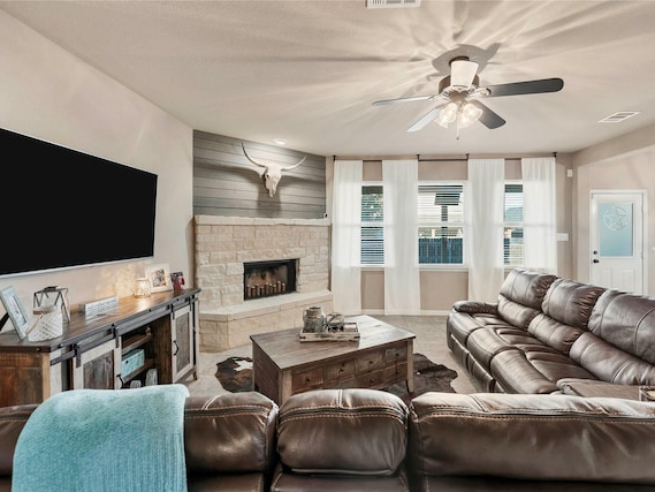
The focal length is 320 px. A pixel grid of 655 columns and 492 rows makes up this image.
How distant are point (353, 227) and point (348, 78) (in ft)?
9.25

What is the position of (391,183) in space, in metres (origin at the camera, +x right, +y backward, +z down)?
(1.05, -5.08, -1.00)

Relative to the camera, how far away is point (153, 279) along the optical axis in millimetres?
2937

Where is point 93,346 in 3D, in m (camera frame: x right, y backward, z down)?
(-1.34, -1.86, 0.58)

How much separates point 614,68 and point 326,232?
3682 mm

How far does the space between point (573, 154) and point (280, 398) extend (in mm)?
5560

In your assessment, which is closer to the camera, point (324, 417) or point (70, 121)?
point (324, 417)

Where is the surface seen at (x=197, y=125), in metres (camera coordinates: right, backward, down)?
(-1.48, -3.66, -1.38)

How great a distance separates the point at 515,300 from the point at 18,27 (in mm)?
4464

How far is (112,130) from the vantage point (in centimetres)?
263

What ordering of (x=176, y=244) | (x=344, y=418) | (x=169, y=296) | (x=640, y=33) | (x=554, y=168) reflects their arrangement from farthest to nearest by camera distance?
(x=554, y=168) > (x=176, y=244) > (x=169, y=296) > (x=640, y=33) > (x=344, y=418)

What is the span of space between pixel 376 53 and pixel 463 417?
7.29 ft

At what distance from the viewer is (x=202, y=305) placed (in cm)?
380

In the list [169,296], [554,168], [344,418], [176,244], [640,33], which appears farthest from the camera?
[554,168]

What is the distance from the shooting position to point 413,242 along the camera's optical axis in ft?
16.6

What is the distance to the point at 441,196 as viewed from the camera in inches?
203

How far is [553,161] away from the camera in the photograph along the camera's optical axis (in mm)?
4839

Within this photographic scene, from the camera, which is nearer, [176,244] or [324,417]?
[324,417]

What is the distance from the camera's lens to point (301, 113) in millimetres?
3266

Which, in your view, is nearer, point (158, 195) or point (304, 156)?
point (158, 195)

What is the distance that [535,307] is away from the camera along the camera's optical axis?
304 cm

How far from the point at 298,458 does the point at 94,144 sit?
2736 millimetres

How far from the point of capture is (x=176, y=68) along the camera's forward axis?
2392 mm
